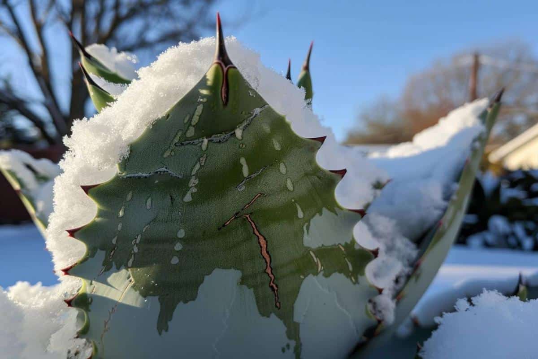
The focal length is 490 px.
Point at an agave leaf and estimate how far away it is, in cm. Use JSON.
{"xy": [97, 65], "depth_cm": 40.7}
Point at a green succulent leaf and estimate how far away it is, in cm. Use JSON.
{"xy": [306, 77], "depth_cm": 40.1}
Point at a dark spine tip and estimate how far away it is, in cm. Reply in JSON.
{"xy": [221, 45], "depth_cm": 26.0}
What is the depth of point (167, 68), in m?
0.295
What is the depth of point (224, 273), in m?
0.281
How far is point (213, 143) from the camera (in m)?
0.271
